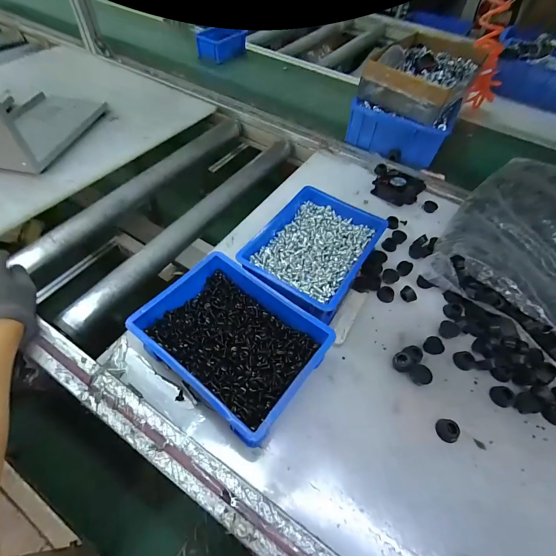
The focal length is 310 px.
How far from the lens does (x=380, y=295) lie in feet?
1.495

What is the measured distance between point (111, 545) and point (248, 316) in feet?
3.020

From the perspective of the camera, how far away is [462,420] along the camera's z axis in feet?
1.185

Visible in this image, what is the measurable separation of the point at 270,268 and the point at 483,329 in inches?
11.99

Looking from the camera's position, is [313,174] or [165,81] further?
[165,81]

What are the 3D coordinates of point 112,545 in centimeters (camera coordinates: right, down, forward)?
(-45.5, 73.3, 85.3)

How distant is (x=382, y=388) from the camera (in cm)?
37.9

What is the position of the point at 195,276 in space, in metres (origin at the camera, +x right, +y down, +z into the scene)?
(-0.106, -0.002, 0.401)

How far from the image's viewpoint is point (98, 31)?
2.792 ft

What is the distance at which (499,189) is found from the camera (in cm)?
53.2

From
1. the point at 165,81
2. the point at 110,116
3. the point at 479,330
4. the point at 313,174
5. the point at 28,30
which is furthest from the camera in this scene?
the point at 28,30

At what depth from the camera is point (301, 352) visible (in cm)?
37.1

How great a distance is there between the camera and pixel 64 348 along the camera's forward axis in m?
0.386

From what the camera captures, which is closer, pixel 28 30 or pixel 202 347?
pixel 202 347

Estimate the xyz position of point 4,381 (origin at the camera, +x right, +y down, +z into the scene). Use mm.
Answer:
(-277, 104, 314)

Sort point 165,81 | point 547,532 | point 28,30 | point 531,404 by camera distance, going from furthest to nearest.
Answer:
point 28,30 → point 165,81 → point 531,404 → point 547,532

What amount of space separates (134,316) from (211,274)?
0.111 m

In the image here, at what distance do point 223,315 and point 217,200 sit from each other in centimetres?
28.1

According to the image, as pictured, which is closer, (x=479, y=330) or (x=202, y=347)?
(x=202, y=347)

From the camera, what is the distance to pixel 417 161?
64.3 cm

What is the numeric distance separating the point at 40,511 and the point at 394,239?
3.418 feet

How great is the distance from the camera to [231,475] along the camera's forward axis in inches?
12.56

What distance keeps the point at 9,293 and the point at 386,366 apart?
479 mm
